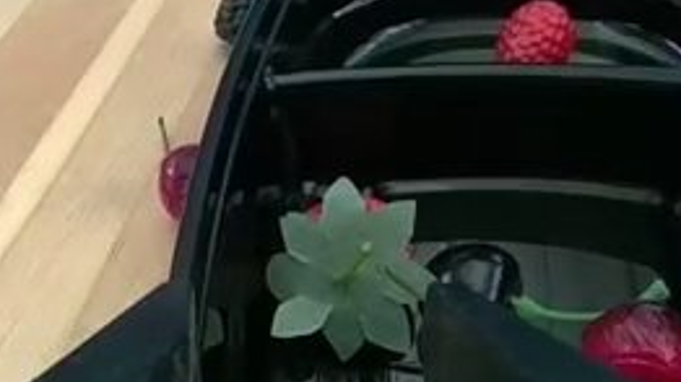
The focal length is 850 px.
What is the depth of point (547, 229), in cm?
22.9
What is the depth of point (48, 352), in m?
0.22
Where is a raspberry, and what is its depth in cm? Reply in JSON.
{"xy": [534, 32], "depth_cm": 26.9}
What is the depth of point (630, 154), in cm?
22.6
